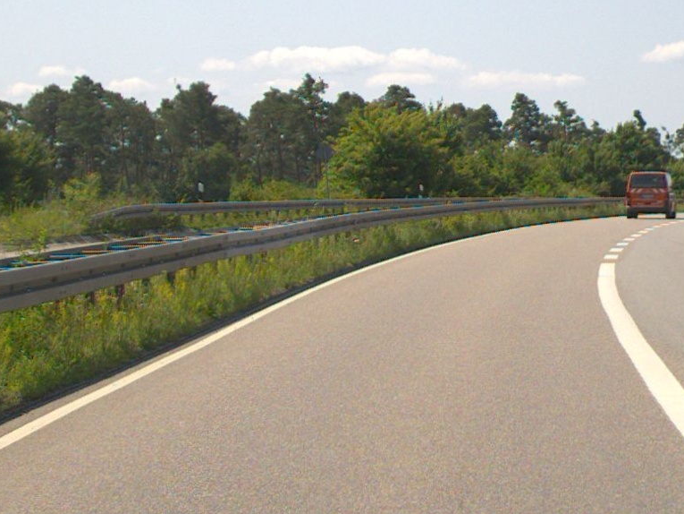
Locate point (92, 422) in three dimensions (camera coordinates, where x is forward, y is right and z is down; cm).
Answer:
(1866, -151, 99)

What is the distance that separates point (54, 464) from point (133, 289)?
509 inches

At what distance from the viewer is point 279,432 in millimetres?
17905

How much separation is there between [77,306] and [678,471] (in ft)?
28.3

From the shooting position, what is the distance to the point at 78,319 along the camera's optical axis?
23361mm

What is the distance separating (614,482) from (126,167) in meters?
54.2

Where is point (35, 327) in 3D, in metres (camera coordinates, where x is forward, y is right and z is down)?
(22.32, -2.22, 0.50)

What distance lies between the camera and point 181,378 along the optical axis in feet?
74.4

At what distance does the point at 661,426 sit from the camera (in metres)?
18.7

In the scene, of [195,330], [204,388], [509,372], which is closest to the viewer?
[204,388]

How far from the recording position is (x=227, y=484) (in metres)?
14.8

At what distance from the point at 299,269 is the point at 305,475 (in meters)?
25.9

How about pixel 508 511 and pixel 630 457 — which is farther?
pixel 630 457

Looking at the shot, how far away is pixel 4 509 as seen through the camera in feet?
45.0

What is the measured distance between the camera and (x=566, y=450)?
1689 cm

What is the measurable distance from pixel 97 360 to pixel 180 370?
2.64 feet

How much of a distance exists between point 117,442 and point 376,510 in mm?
3708

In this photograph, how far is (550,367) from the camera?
2424 cm

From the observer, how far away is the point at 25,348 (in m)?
21.3

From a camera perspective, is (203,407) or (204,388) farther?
(204,388)

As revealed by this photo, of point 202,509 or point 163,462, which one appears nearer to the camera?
point 202,509

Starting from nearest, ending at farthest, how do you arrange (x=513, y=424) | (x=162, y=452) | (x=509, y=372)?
(x=162, y=452), (x=513, y=424), (x=509, y=372)

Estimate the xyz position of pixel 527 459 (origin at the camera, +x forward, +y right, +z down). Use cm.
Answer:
(1621, 98, 107)
